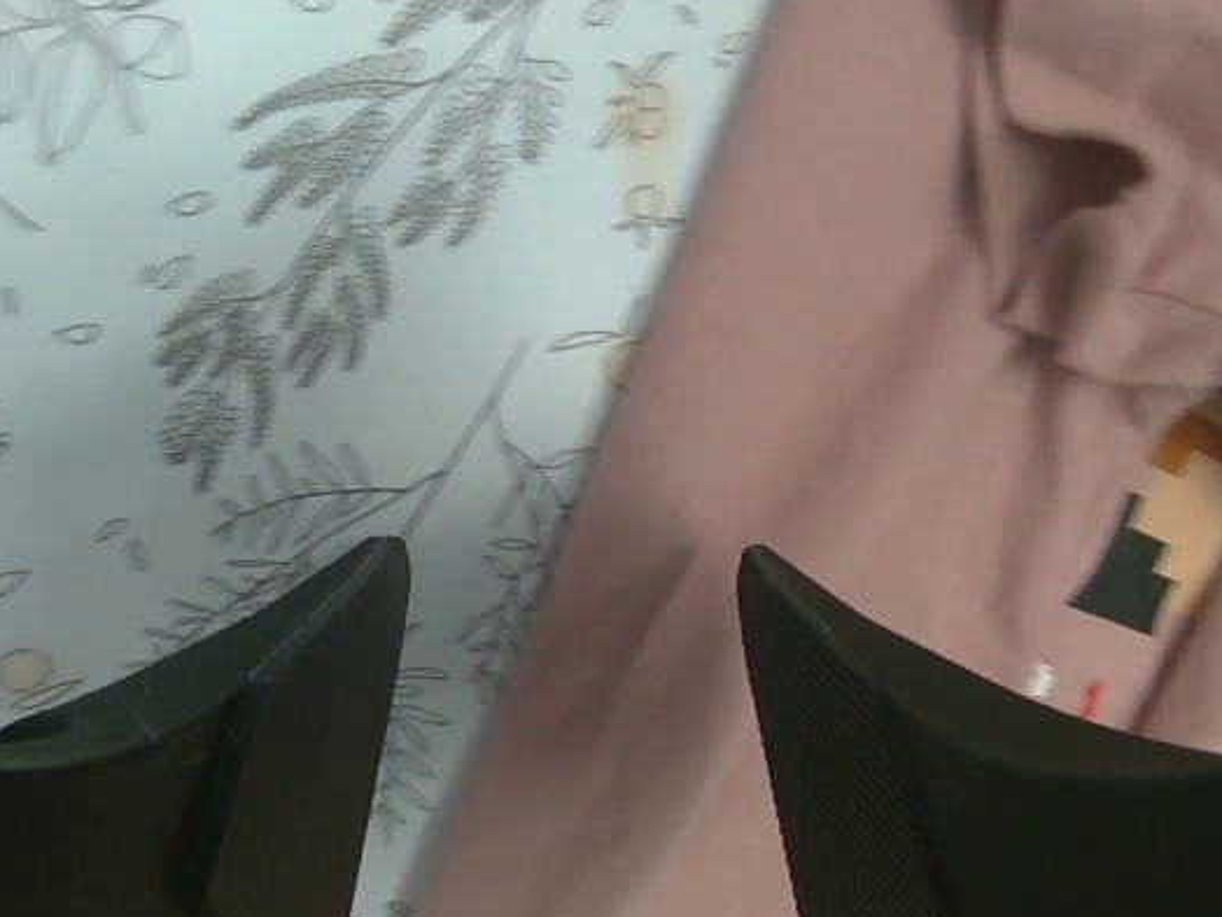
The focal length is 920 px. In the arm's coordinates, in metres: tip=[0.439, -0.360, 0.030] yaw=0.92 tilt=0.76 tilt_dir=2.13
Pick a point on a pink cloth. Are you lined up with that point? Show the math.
Pink cloth: at (1020, 199)
Going straight down, the gripper lands at: (546, 544)
Error right in the picture: about 0.092 m
Error up in the picture: about 0.061 m
Picture right, in the arm's axes = (cos(yaw), sin(yaw)) = (cos(0.92), sin(0.92)) = (0.606, 0.796)
Picture up, in the arm's axes = (-sin(yaw), cos(yaw)) = (-0.796, 0.606)
Move = error right * picture right + error up * picture up = 0.092 * (0.606, 0.796) + 0.061 * (-0.796, 0.606) = (0.007, 0.110) m
Goal = tip + move = (0.439, -0.360) + (0.007, 0.110) = (0.446, -0.250) m
Distance to move = sqrt(0.007^2 + 0.110^2) = 0.110 m
Lined up (within 0.02 m)? 0.110 >= 0.02, so no
